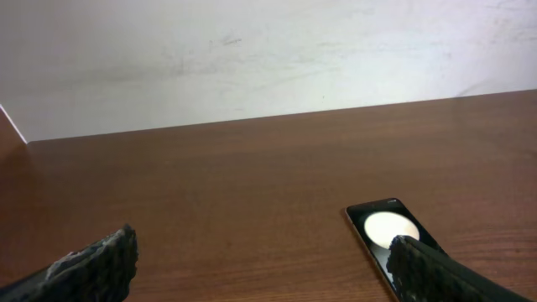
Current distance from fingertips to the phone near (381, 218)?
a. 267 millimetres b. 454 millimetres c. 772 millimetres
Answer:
a
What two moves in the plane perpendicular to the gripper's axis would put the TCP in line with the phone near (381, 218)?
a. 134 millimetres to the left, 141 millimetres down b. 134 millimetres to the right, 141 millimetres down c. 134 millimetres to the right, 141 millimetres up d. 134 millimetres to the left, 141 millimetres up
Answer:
b
